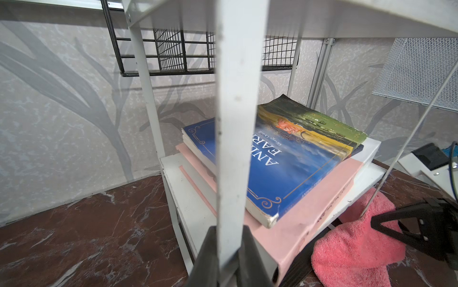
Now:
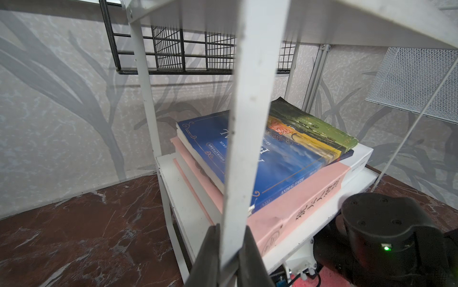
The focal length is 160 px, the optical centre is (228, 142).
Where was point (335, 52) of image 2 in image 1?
[340, 46]
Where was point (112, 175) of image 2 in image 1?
[120, 176]
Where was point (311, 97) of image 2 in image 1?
[316, 93]
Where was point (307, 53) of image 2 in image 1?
[311, 48]
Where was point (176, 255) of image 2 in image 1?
[182, 253]
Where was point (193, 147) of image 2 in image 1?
[195, 147]
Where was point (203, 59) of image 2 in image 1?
[205, 59]
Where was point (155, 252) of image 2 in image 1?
[163, 250]
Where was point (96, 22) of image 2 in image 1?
[100, 28]
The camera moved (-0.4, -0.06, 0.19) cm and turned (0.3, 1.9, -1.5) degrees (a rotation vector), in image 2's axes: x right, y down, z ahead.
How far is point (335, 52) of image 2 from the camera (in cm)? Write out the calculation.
Same point in image 1: (340, 46)
Lens distortion: small, but non-square pixels can throw off triangulation
Depth ≈ 67.6 cm
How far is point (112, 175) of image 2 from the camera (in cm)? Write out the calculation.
Same point in image 1: (120, 176)
Lens distortion: small
Corrected for the turn = (120, 176) rotated by (-0.3, -1.9, 1.5) degrees = (111, 175)
Shift in x = 111 − 112 = -1 px, too small to triangulate
Depth ≈ 45.5 cm
